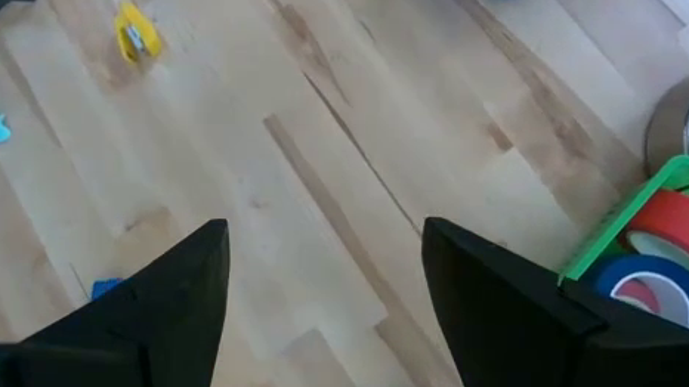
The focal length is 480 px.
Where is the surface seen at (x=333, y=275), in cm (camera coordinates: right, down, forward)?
(-0.8, 5.4, 32.4)

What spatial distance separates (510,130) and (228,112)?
0.195 m

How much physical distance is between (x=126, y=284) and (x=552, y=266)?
308mm

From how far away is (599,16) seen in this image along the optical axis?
347 millimetres

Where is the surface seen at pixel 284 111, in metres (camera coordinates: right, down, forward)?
(-0.043, -0.058, 0.335)

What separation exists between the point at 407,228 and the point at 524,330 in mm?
256

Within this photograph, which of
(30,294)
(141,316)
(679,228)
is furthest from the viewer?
(30,294)

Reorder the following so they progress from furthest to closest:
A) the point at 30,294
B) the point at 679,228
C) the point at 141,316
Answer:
the point at 30,294 > the point at 679,228 > the point at 141,316

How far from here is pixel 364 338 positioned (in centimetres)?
32.0

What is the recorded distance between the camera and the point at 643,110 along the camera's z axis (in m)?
0.341

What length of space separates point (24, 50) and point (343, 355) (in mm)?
324

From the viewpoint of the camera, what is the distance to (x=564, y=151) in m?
0.337

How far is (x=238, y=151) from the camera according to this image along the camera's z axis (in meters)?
0.331

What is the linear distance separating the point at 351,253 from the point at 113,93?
0.680ft

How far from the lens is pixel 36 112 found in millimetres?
331

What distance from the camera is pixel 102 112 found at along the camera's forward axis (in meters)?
0.332

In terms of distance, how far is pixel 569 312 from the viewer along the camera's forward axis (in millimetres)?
69

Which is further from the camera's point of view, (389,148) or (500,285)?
(389,148)

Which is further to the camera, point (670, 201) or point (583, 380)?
point (670, 201)

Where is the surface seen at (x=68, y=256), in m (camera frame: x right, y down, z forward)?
(-0.193, 0.044, 0.320)

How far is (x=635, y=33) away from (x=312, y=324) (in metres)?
0.298

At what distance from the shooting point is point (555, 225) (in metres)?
0.331

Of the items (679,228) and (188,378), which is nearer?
(188,378)
